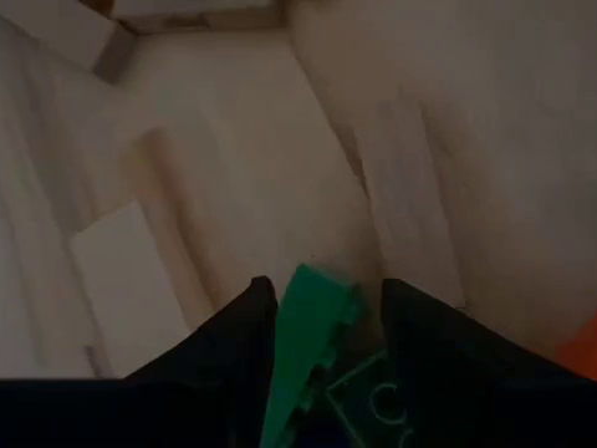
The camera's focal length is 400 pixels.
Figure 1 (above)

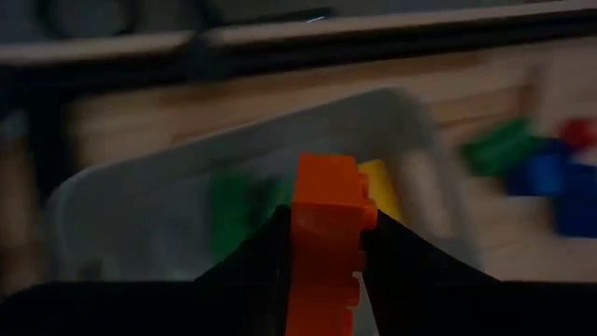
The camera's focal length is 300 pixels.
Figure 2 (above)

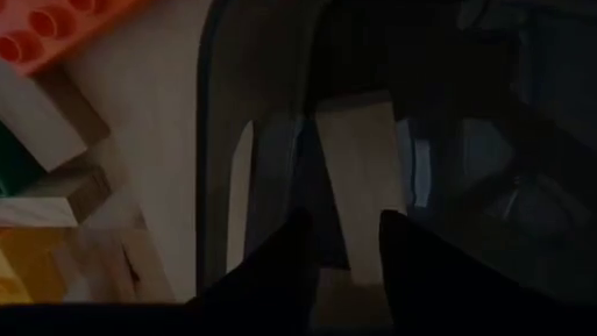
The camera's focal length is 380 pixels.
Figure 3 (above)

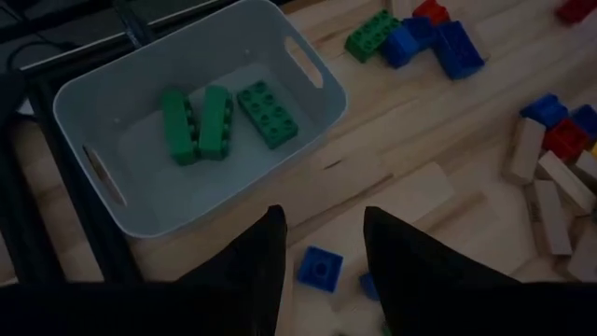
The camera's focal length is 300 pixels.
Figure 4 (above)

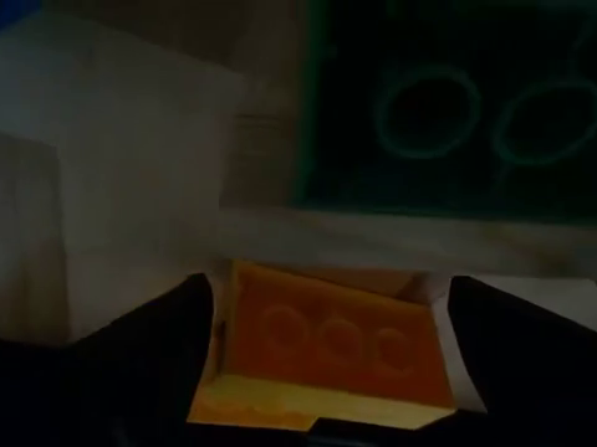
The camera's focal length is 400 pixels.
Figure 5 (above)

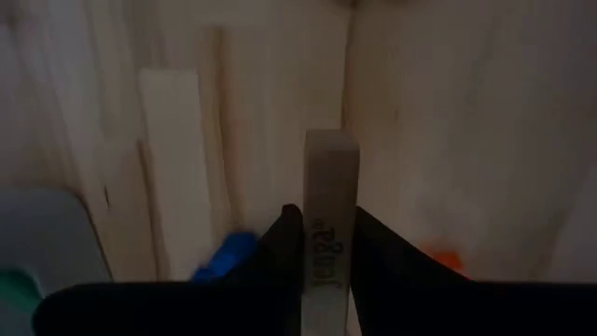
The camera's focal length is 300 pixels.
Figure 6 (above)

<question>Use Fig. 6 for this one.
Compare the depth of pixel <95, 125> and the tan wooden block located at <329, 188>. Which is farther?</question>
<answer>pixel <95, 125></answer>
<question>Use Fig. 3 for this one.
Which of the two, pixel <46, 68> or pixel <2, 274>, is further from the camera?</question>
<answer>pixel <2, 274></answer>
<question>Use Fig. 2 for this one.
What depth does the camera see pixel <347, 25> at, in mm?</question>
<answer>246</answer>
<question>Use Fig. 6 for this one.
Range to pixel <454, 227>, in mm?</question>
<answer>197</answer>
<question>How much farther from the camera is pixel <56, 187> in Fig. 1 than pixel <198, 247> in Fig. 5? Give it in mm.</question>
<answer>90</answer>
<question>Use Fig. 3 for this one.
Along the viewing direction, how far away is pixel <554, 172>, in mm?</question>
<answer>145</answer>
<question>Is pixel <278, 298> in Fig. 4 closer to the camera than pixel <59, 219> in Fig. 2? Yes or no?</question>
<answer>Yes</answer>
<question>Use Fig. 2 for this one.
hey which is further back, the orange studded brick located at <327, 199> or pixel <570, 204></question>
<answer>pixel <570, 204></answer>
